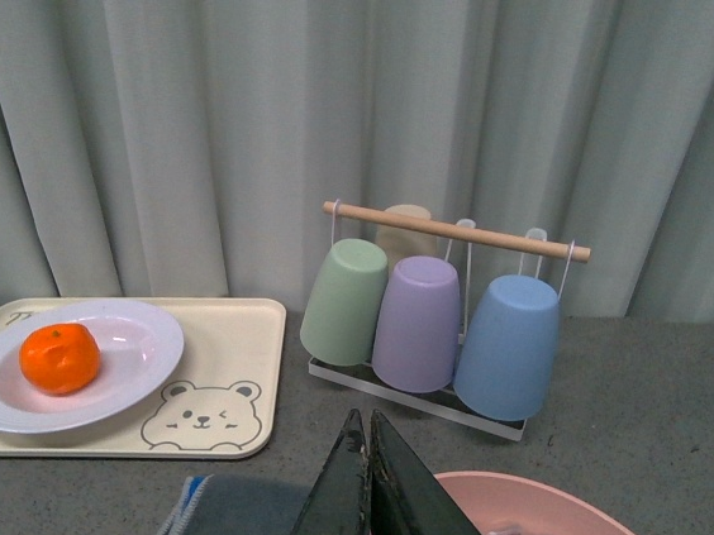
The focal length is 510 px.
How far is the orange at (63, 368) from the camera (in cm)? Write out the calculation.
Physical size ≈ 7.2 cm
Opposite edges: (49, 326), (71, 392)
Apparent size = √((71 − 49)² + (392 − 326)²) = 70 px
Distance = focal length × physical size ÷ apparent size = 510 × 7.2 ÷ 70 = 52.5 cm
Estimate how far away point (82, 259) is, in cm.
64.3
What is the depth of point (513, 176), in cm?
60.0
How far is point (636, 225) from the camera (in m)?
0.61
